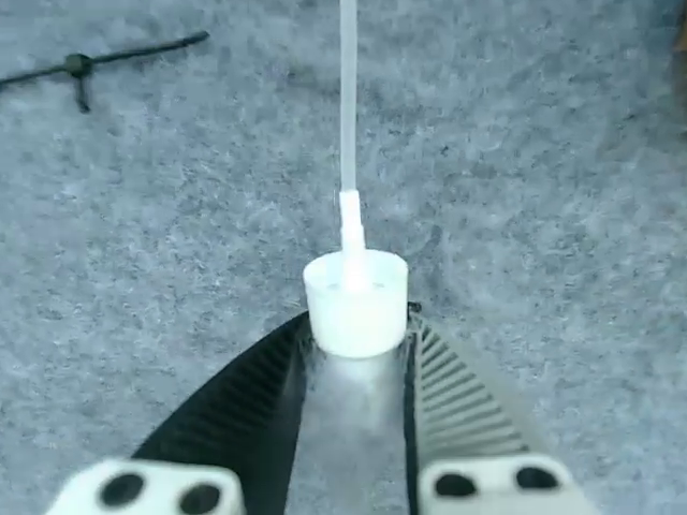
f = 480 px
Camera-to-surface at 671,160 range?
Around 128 millimetres.

Taking 200 millimetres as the threshold, is the surface at 452,41 beyond it from the camera?
No.

70 millimetres — is the surface at 667,216 closer than that to the camera?
No.

